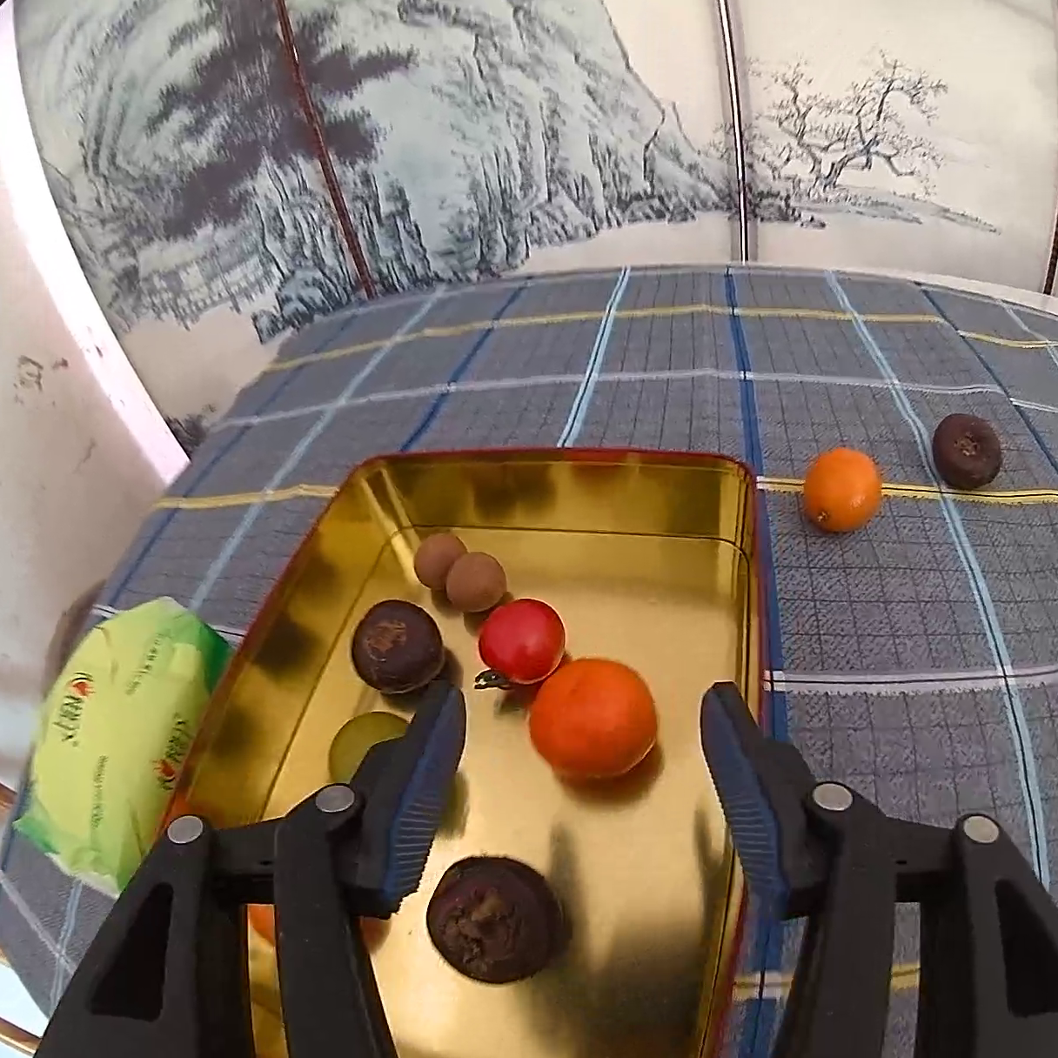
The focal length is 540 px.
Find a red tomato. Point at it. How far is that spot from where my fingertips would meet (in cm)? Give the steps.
Where the fingertips would meet: at (581, 697), depth ≈ 13.1 cm
Red tomato: at (522, 640), depth ≈ 18.2 cm
Forward = object depth − fingertip depth = 18.2 − 13.1 = 5.1 cm
Right of the fingertips ≈ -2.0 cm
Down from the fingertips ≈ -0.6 cm
Straight-line distance = √(forward² + right² + down²) = √(5.1² + (-2.0)² + (-0.6)²) = 5.5 cm
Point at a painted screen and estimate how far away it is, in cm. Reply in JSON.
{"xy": [500, 123], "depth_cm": 45.6}
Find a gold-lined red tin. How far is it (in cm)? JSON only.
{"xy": [587, 479], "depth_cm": 21.4}
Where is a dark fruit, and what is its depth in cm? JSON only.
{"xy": [967, 451], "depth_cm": 21.9}
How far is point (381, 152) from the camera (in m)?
0.466
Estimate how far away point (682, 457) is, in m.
0.198
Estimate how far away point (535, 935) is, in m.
0.119
